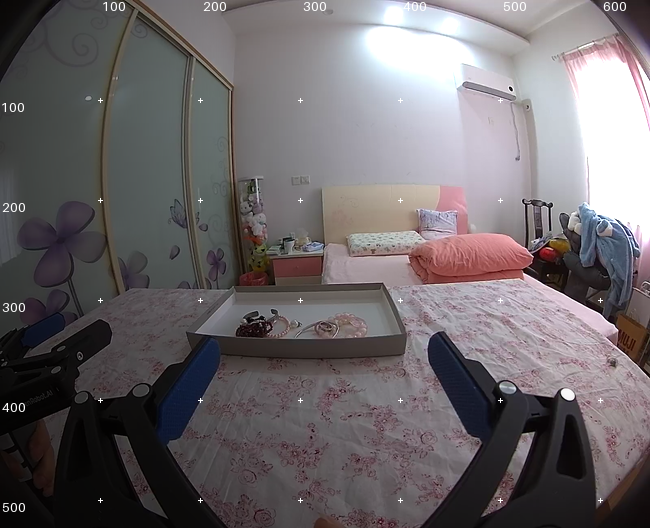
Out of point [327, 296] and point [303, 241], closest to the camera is point [327, 296].
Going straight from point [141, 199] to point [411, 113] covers 2.42 m.
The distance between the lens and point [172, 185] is 1.35 m.
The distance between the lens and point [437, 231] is 2.15 m.
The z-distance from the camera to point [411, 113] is 2.09 m.
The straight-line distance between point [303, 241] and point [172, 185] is 1.28 m.
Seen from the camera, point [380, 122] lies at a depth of 2.13 m.
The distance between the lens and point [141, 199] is 1.06 m.
